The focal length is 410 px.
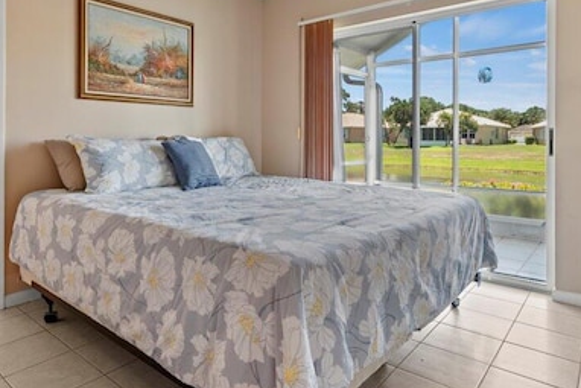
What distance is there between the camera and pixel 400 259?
178cm

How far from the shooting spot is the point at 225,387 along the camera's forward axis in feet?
4.30

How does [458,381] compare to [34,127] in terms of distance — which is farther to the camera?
[34,127]

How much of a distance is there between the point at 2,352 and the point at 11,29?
1974 mm

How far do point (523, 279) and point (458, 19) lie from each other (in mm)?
2252

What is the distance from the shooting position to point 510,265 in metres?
3.96

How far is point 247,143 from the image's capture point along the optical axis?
441cm

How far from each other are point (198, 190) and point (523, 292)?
2.51m

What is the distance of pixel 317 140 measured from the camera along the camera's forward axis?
13.5 ft

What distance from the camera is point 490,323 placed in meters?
2.79

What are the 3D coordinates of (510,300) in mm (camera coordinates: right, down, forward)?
(1518, 724, 3175)

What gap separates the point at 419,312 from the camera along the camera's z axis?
194cm

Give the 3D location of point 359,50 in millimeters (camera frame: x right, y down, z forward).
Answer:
(702, -1525, 4266)

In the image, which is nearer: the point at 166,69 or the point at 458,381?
the point at 458,381

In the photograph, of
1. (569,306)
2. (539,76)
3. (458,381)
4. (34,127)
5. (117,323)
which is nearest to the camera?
(117,323)

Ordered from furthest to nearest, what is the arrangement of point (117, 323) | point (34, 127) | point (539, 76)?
point (539, 76), point (34, 127), point (117, 323)

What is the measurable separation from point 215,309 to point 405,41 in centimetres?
344

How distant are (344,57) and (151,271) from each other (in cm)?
336

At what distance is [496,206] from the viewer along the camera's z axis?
15.9 feet

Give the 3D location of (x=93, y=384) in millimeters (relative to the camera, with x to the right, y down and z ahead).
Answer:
(-923, 870, 1881)

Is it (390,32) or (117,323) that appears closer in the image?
(117,323)

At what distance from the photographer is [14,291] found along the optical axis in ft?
8.59

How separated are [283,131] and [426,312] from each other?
2.78 m
